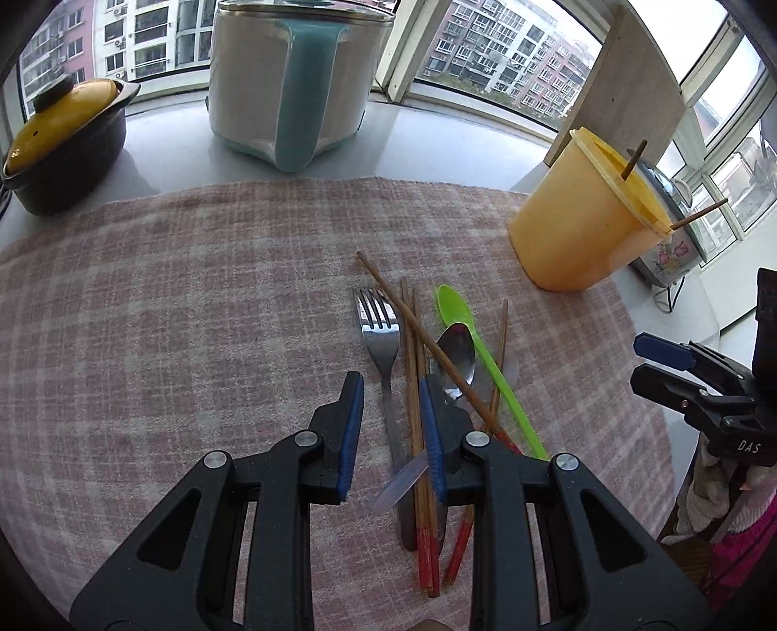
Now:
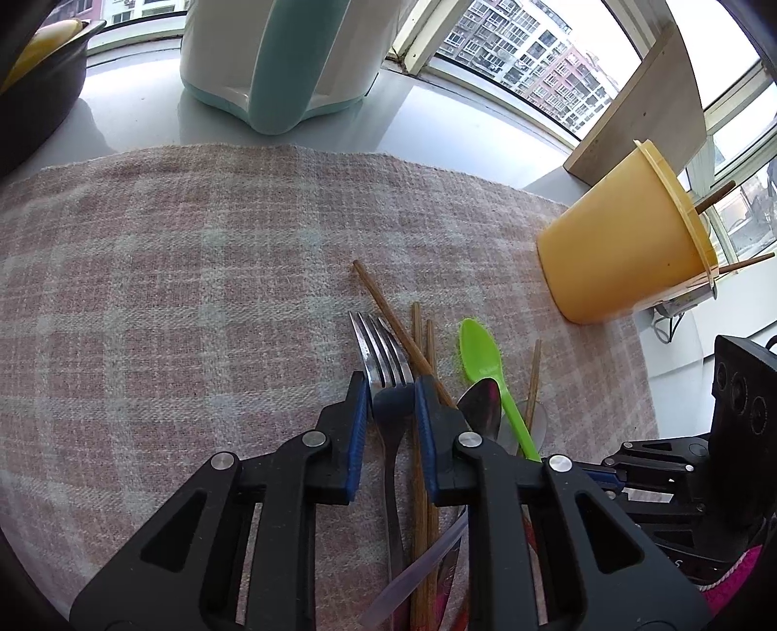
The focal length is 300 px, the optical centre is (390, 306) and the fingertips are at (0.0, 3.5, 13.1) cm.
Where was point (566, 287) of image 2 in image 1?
[534, 261]
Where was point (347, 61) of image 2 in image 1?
[339, 110]
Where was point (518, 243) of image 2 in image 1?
[490, 231]
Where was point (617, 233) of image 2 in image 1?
[562, 209]
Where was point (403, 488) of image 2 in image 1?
[401, 402]
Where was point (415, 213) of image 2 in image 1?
[401, 217]
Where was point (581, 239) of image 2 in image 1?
[537, 221]
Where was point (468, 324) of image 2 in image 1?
[443, 289]
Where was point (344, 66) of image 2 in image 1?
[337, 114]
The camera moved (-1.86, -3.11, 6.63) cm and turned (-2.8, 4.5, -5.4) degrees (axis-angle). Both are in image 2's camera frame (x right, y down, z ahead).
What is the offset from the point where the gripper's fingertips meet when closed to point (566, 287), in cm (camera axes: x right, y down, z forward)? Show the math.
Same point in image 1: (534, 261)
Lens distortion: too large to triangulate
Depth ≈ 21.1 cm
Right of the camera ≈ 14.2 cm
Down from the camera ≈ -1.6 cm
From the fingertips = (right, down, depth) - fingertips = (14.2, -1.6, 21.1) - (0.0, 3.5, 13.1) = (14.2, -5.1, 8.0) cm
Would closing now pinch that exact spot? no
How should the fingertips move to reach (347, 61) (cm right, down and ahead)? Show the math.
Same point in image 1: (339, 110)
Lens distortion: too large to triangulate
Depth ≈ 14.4 cm
Right of the camera ≈ -2.7 cm
Down from the camera ≈ -15.8 cm
From the fingertips = (right, down, depth) - fingertips = (-2.7, -15.8, 14.4) - (0.0, 3.5, 13.1) = (-2.7, -19.3, 1.3) cm
Would closing now pinch that exact spot? no
